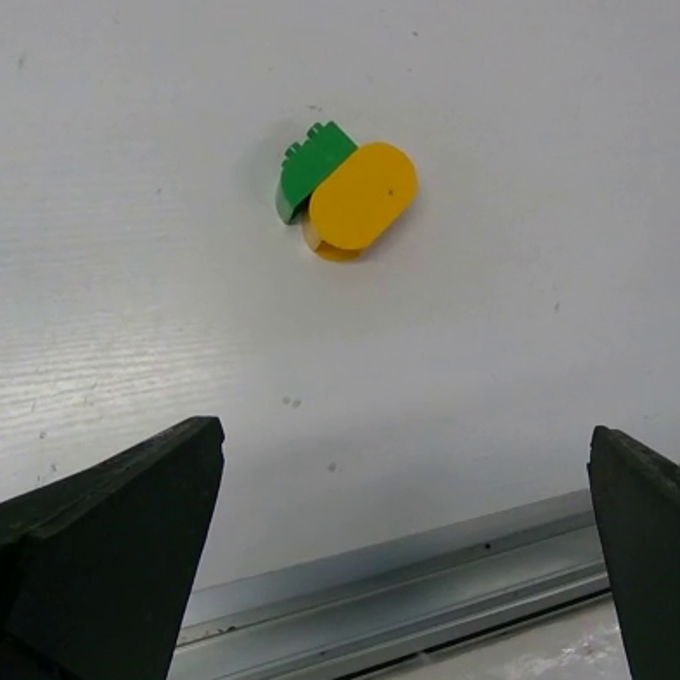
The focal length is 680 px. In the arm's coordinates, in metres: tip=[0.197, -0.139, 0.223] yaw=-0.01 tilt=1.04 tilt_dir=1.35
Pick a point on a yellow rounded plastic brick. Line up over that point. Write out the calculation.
Yellow rounded plastic brick: at (369, 191)
Going straight down, the gripper lands at: (285, 441)
Gap right in the image ~ 0.034 m
Gap up in the image ~ 0.124 m
Image right, in the arm's axes = (cos(yaw), sin(yaw)) = (cos(-0.01), sin(-0.01)) = (1.000, -0.010)
Image up, in the arm's axes = (-sin(yaw), cos(yaw)) = (0.010, 1.000)
Move = gap right * image right + gap up * image up = 0.034 * (1.000, -0.010) + 0.124 * (0.010, 1.000) = (0.035, 0.124) m
Goal = tip + move = (0.197, -0.139) + (0.035, 0.124) = (0.232, -0.015) m
Distance to move = sqrt(0.035**2 + 0.124**2) = 0.129 m
Lined up before the move (within 0.02 m)? 0.129 >= 0.02, so no
